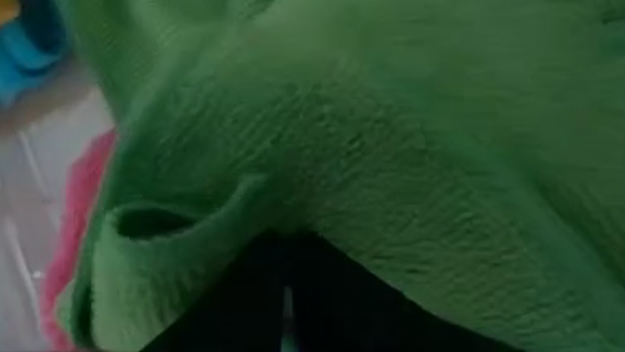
How far from the camera would you say the green towel at (211,223) is?
93 millimeters.
How far is the green towel at (211,223) away from pixel (456,146)?
46 millimeters.
Need depth of pixel (542,175) from the camera.
98 millimeters.
Tell me the distance from the viewpoint to pixel (45,205).
198 millimeters.
Guess how far pixel (205,40) is from the lens.
96 millimeters.
camera to pixel (534,266) distance pls
99 millimeters.
